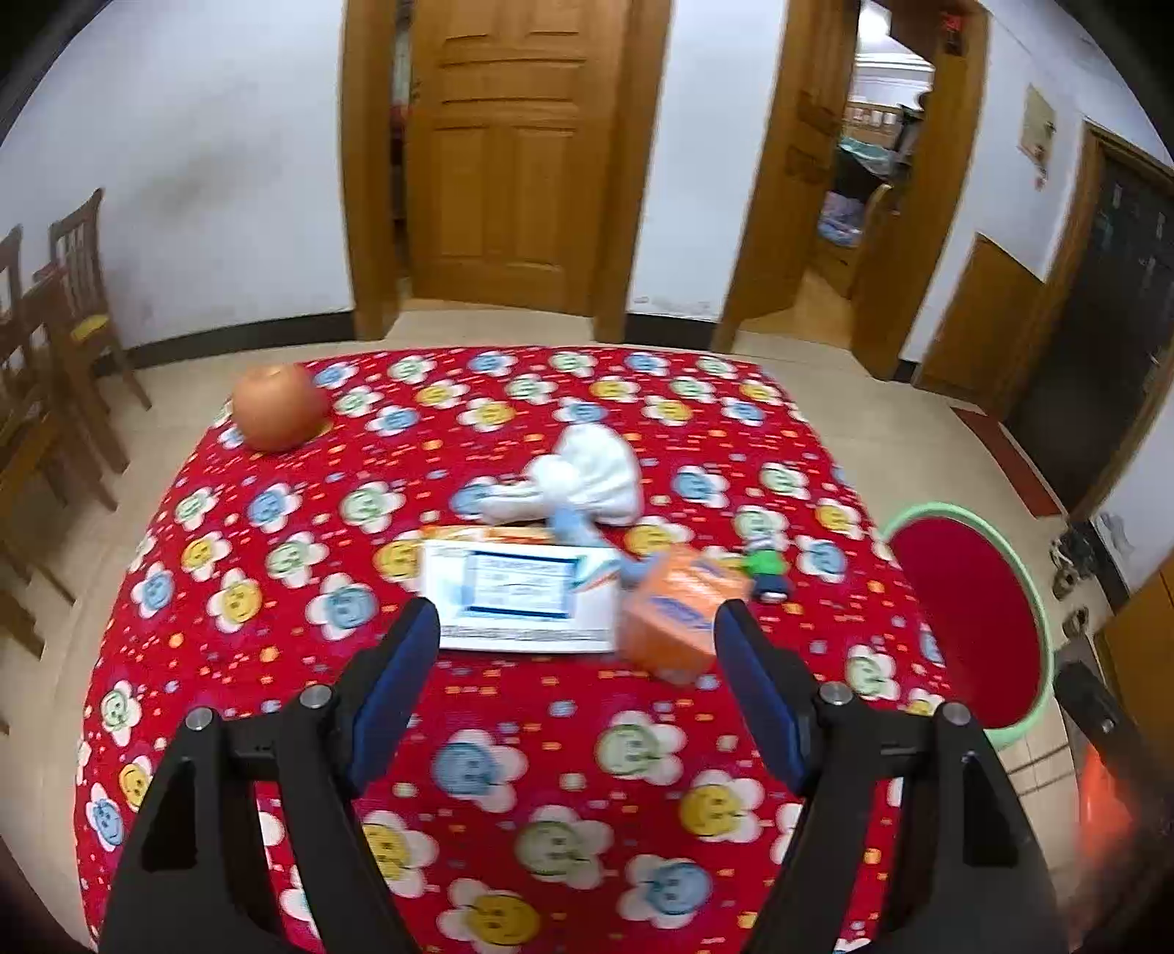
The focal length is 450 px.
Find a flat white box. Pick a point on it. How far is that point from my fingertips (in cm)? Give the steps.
Where the fingertips would meet: pixel (580, 603), depth ≈ 13.1 cm
Flat white box: pixel (524, 605), depth ≈ 19.5 cm
Ahead = object depth - fingertip depth = 19.5 - 13.1 = 6.4 cm
Right of the fingertips ≈ -2.5 cm
Down from the fingertips ≈ 1.8 cm
Straight-line distance = sqrt(ahead^2 + right^2 + down^2) = sqrt(6.4^2 + (-2.5)^2 + 1.8^2) = 7.1 cm
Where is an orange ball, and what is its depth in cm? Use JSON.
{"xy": [280, 408], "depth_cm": 26.6}
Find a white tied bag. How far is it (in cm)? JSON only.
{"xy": [587, 482], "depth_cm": 24.4}
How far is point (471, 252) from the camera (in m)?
1.570
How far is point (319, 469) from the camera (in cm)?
27.7
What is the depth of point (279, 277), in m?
1.232
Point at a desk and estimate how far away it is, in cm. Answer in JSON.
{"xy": [513, 734], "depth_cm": 17.8}
